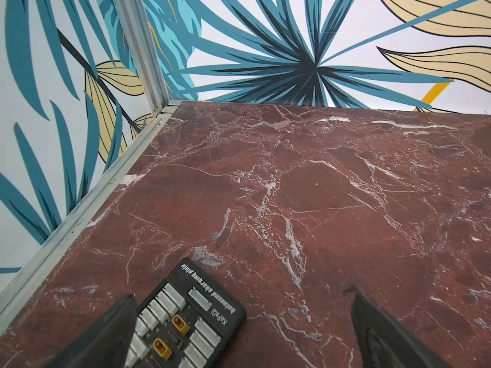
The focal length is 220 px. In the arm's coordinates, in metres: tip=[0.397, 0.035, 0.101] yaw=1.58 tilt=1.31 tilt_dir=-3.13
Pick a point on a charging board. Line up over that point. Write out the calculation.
Charging board: pixel (196, 317)
Where the gripper would land: (244, 352)
Offset right in the image ≈ -0.035 m
Offset up in the image ≈ 0.015 m
Image right, in the arm's axes = (cos(yaw), sin(yaw)) = (cos(1.58), sin(1.58)) = (-0.009, 1.000)
Image up, in the arm's axes = (-sin(yaw), cos(yaw)) = (-1.000, -0.009)
Move = offset right × image right + offset up × image up = -0.035 × (-0.009, 1.000) + 0.015 × (-1.000, -0.009) = (-0.015, -0.035) m
Target = tip + move = (0.397, 0.035) + (-0.015, -0.035) = (0.382, 0.000) m
Distance to move = √((-0.015)² + (-0.035)²) = 0.038 m
Lined up before moving (within 0.02 m)? 0.038 ≥ 0.02, so no
